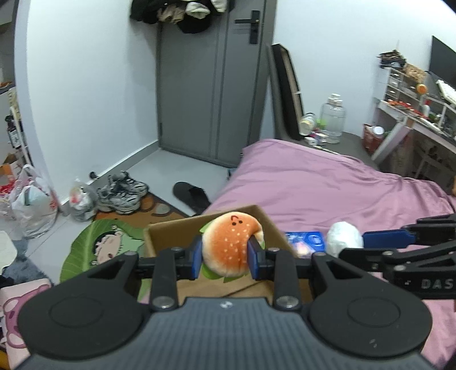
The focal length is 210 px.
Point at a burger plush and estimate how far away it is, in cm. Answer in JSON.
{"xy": [231, 246], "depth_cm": 13.9}
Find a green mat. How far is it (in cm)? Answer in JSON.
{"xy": [94, 248], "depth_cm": 81.7}
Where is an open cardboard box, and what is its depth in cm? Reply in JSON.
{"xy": [168, 229], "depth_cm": 24.6}
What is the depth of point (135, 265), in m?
0.087
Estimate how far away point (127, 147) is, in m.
1.321
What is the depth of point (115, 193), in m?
0.987
